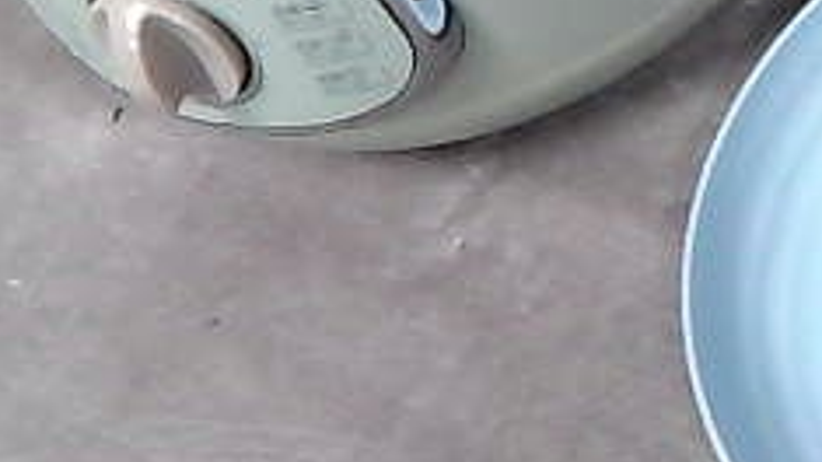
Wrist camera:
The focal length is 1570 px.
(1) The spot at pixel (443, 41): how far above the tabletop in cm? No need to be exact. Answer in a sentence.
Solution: Measured up from the tabletop, the spot at pixel (443, 41) is at 7 centimetres.
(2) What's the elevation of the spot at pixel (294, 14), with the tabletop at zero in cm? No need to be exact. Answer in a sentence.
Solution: The spot at pixel (294, 14) is 9 centimetres above the tabletop.
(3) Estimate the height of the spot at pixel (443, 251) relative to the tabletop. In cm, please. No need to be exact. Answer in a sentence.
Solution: Relative to the tabletop, the height of the spot at pixel (443, 251) is 0 centimetres.
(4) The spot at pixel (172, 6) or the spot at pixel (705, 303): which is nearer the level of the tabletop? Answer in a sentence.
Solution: Of the spot at pixel (172, 6) and the spot at pixel (705, 303), the spot at pixel (705, 303) is lower.
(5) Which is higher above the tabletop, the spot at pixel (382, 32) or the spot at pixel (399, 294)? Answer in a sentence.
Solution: Of the spot at pixel (382, 32) and the spot at pixel (399, 294), the spot at pixel (382, 32) is higher.
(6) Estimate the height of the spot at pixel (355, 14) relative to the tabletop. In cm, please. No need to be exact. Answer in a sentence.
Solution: The spot at pixel (355, 14) is 9 centimetres above the tabletop.
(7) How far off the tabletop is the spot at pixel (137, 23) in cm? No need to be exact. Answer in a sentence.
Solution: Measured up from the tabletop, the spot at pixel (137, 23) is at 10 centimetres.
